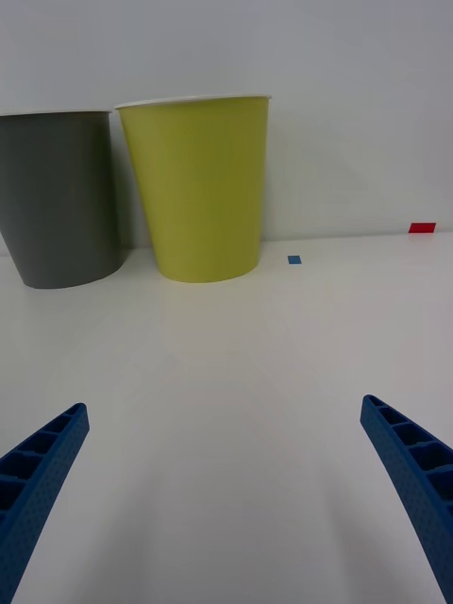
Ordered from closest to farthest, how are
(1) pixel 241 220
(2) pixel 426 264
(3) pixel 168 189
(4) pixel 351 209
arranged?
(3) pixel 168 189 < (1) pixel 241 220 < (2) pixel 426 264 < (4) pixel 351 209

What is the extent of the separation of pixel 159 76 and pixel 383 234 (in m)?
0.458

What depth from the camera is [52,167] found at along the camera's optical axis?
46.4 centimetres

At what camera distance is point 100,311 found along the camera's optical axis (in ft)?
1.525

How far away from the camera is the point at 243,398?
30.5 cm

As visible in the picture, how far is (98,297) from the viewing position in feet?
1.652

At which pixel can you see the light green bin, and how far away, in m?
(200, 188), 0.459 m

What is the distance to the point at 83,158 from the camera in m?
0.482

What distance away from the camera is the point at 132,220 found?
664mm

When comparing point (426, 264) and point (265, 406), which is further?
point (426, 264)

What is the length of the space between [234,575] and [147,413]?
5.43 inches

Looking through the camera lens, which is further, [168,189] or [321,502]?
[168,189]

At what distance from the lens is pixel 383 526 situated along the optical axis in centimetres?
20.4

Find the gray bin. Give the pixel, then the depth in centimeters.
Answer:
(58,204), 48.8 centimeters

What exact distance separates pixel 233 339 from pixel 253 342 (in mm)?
21

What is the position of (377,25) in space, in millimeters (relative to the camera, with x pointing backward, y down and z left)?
(-513, -388, -214)

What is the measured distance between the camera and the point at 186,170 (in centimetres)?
44.8

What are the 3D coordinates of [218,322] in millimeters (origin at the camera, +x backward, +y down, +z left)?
(-423, 22, 8)

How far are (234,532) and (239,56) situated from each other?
59.0 cm
